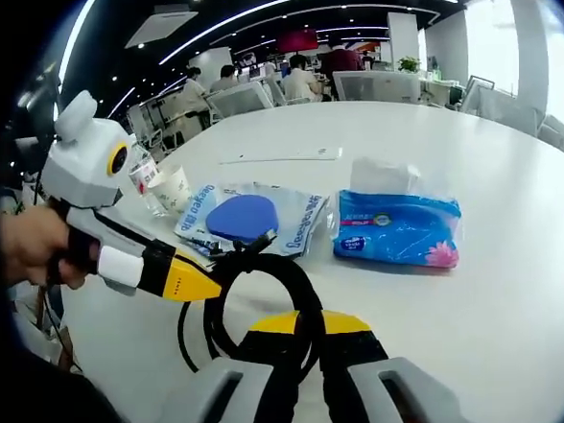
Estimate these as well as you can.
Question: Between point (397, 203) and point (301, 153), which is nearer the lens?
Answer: point (397, 203)

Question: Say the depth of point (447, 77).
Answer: roughly 192.3 centimeters

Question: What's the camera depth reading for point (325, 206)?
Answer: roughly 26.3 centimeters

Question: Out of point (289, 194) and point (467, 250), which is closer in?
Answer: point (467, 250)

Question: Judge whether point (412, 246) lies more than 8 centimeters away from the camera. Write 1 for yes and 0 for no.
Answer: 1

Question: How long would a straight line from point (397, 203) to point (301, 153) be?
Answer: roughly 27.9 centimeters

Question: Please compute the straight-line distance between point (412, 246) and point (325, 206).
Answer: roughly 12.6 centimeters

